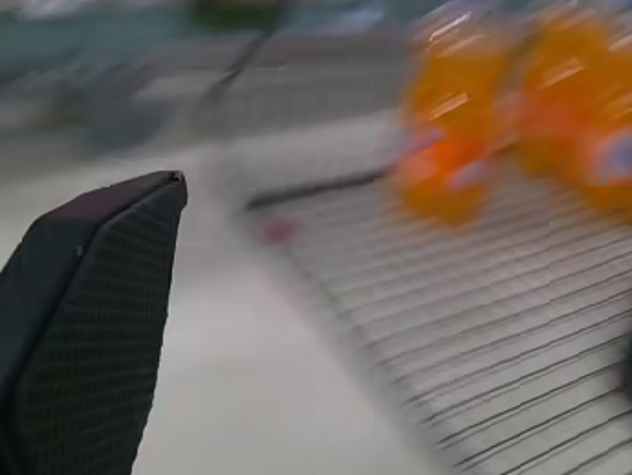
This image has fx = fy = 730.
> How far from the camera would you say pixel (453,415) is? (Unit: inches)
13.0 inches
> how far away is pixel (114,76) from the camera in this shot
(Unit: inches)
18.7 inches
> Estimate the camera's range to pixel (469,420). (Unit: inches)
12.9 inches
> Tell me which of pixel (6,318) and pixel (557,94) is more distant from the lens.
Pixel (557,94)
